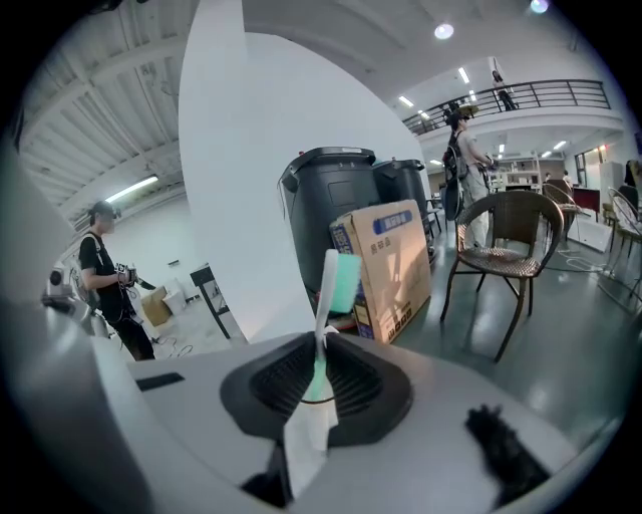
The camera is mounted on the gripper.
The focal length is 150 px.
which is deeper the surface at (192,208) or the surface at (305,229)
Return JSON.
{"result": "surface at (305,229)"}

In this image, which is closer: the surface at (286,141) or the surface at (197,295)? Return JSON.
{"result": "surface at (286,141)"}

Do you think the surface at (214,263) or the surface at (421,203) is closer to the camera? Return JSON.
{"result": "surface at (214,263)"}

